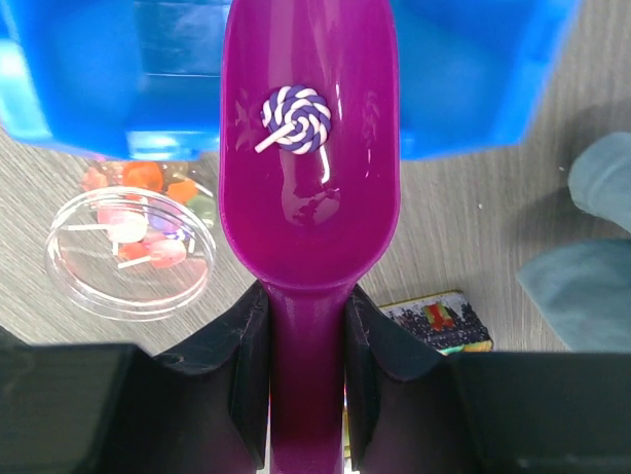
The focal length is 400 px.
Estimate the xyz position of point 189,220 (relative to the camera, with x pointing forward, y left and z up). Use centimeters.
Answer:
(25.5, 8.0, 1.0)

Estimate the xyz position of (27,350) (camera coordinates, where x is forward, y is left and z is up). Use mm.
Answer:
(34, 25, -10)

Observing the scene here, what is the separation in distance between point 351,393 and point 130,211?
205 mm

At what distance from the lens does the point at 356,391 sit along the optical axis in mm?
88

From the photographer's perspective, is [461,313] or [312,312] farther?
[461,313]

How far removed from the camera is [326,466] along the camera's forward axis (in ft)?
0.402

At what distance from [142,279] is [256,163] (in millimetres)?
204

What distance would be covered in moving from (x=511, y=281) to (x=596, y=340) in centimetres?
14.5

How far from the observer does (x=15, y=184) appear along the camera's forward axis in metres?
0.235

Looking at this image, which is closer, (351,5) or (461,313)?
(351,5)

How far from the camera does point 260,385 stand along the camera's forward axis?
9.4 cm

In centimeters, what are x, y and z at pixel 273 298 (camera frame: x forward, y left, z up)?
(11.5, 1.2, -1.8)

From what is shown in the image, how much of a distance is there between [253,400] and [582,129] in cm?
29.8

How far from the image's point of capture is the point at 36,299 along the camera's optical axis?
0.291m

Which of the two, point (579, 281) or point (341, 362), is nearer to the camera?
point (341, 362)

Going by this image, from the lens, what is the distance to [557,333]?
26.1 cm

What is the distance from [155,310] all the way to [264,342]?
0.241 metres

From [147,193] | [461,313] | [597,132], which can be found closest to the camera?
[147,193]

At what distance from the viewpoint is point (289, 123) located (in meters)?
0.127

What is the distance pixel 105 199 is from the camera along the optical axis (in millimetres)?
246

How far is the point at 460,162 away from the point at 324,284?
0.664 ft

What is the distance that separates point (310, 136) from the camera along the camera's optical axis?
0.129 metres

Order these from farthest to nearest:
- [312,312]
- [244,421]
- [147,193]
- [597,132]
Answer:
[597,132], [147,193], [312,312], [244,421]
